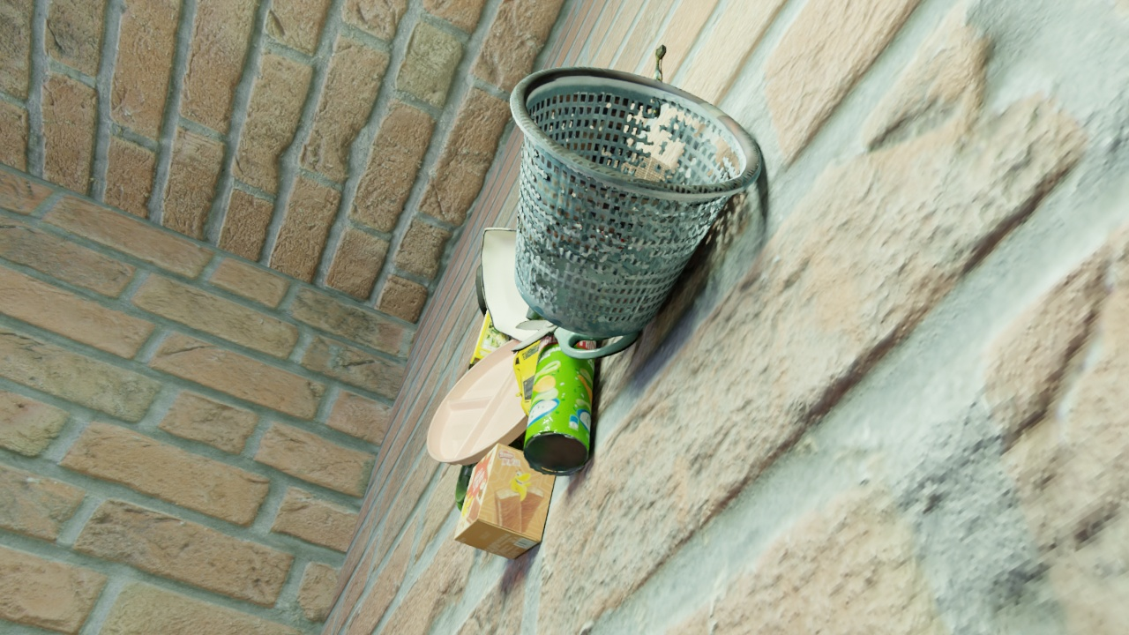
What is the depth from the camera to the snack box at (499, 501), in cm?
92.9
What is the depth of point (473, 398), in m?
1.098
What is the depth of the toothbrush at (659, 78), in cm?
116.9
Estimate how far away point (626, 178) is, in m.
0.873
